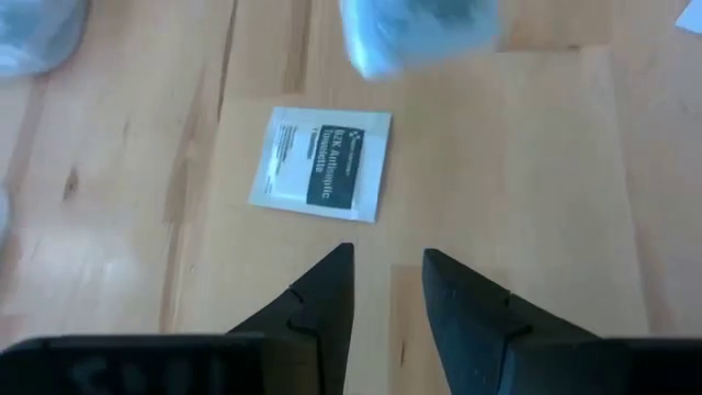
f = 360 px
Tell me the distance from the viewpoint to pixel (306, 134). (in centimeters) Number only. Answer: 16.3
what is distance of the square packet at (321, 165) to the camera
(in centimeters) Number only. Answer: 15.8
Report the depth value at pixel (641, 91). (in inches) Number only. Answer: 5.4
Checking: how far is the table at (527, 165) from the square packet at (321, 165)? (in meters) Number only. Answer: 0.084
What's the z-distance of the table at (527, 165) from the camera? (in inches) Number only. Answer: 5.5
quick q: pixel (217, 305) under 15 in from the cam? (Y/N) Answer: Y
